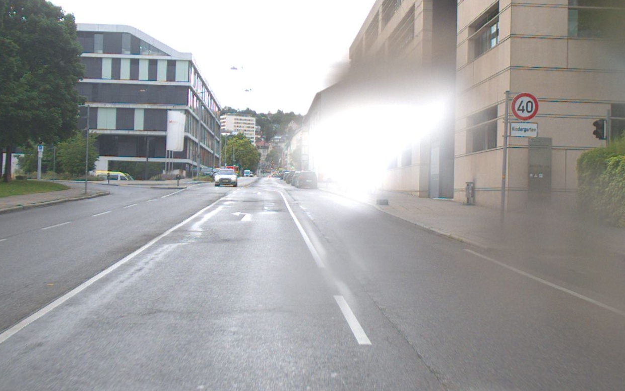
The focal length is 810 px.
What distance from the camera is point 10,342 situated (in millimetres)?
7070

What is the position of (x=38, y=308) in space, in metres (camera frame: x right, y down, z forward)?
(-2.95, 1.15, 8.77)

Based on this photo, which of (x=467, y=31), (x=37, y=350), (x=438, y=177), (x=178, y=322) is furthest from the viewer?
(x=438, y=177)

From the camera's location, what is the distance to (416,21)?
54179mm

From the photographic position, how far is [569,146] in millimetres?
32557

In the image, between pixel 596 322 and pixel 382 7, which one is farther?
pixel 382 7

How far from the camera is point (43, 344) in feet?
23.0

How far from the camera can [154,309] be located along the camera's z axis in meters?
8.79

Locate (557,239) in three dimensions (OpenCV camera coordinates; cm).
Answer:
(562, 96, 1883)

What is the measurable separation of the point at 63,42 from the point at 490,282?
44.2 m

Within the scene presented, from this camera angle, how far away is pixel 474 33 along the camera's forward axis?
39544 millimetres

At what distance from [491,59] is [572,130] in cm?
493

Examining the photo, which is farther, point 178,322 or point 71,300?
point 71,300

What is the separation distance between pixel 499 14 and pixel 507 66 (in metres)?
2.68

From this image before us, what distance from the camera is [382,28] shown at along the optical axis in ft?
234

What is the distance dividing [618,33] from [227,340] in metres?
30.4

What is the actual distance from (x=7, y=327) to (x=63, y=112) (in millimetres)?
46639

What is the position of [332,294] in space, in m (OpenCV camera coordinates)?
(0.24, 1.14, 9.90)

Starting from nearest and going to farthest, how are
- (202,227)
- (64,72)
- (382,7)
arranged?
1. (202,227)
2. (64,72)
3. (382,7)

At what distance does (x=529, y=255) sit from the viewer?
1632 cm

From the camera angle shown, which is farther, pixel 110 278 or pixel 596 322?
pixel 110 278

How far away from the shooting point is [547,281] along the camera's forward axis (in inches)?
480

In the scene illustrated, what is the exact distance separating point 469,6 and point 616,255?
2494cm
